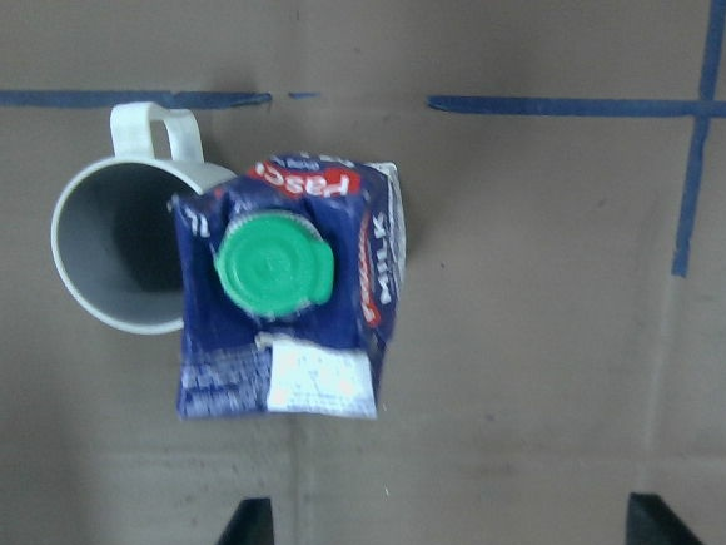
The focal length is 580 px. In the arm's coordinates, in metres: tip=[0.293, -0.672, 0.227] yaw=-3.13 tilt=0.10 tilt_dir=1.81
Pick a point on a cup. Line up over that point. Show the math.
Cup: pixel (113, 231)
Where the gripper would land: (416, 325)
Offset right in the image ≈ -0.163 m
Offset up in the image ≈ 0.069 m
Image right, in the arm's axes = (cos(yaw), sin(yaw)) = (cos(-3.13), sin(-3.13)) = (-1.000, -0.012)
Image up, in the arm's axes = (-sin(yaw), cos(yaw)) = (0.012, -1.000)
Move = offset right × image right + offset up × image up = -0.163 × (-1.000, -0.012) + 0.069 × (0.012, -1.000) = (0.164, -0.067) m
Target = tip + move = (0.293, -0.672) + (0.164, -0.067) = (0.457, -0.739) m
Distance to move = √(0.164² + (-0.067)²) = 0.177 m
Lined up before the move (within 0.02 m)? 0.177 ≥ 0.02, so no
